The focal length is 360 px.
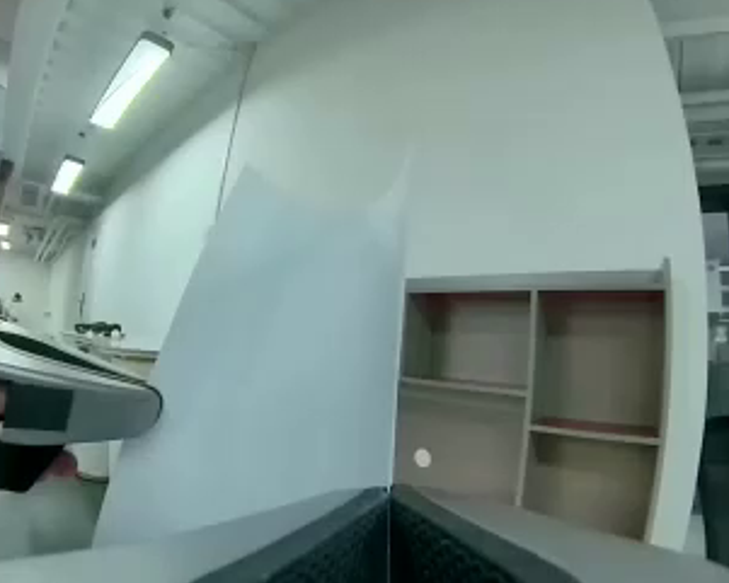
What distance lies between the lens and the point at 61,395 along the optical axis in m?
0.12

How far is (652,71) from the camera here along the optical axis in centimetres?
68.8

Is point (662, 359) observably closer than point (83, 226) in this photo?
Yes

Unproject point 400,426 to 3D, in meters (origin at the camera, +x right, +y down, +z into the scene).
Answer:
(0.101, 0.385, 0.989)

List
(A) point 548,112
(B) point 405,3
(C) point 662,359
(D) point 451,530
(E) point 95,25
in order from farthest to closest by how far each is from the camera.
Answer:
(E) point 95,25
(B) point 405,3
(A) point 548,112
(C) point 662,359
(D) point 451,530

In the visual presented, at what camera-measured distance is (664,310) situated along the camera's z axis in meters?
0.54

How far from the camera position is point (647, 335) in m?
0.64

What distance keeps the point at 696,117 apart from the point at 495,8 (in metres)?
1.99

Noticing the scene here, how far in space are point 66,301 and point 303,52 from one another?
4815 millimetres

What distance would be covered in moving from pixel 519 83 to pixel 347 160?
64.4cm

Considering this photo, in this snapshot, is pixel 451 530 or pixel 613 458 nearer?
pixel 451 530

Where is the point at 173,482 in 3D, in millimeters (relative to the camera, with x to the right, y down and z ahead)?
(-97, 94, 159)

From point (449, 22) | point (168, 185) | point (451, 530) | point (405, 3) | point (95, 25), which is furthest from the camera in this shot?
point (168, 185)

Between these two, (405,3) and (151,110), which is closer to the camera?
(405,3)

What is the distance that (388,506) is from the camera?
0.319ft

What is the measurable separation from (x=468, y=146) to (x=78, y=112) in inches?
134.27

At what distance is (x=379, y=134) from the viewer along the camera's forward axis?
4.033 ft

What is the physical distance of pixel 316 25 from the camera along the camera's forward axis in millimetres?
1654

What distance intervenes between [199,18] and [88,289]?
348.8 centimetres

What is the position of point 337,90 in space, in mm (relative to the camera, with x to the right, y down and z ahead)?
(-117, -835, 1423)

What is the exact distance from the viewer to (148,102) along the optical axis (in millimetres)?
2582

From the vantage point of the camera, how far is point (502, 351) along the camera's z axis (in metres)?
0.85

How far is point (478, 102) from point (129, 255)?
3.00 metres
